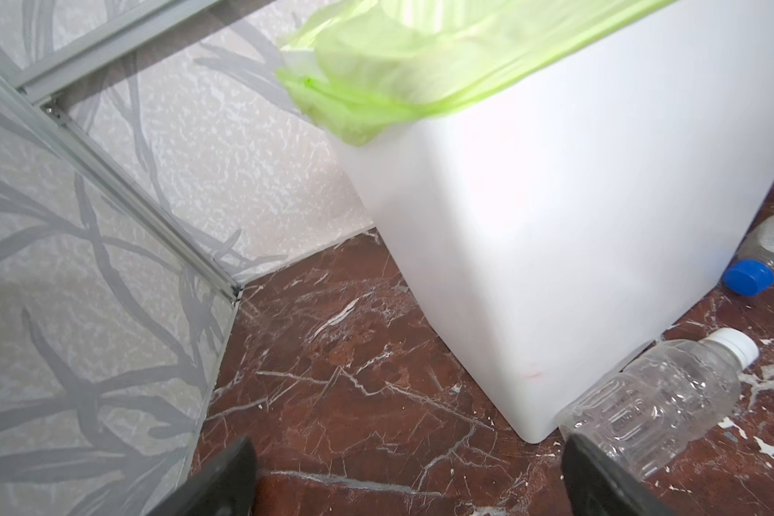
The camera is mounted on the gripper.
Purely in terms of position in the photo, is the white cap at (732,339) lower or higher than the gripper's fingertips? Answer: Higher
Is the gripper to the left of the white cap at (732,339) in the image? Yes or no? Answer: Yes
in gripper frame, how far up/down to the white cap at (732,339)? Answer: Down by 0.068 m
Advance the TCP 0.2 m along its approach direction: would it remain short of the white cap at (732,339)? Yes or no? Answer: No
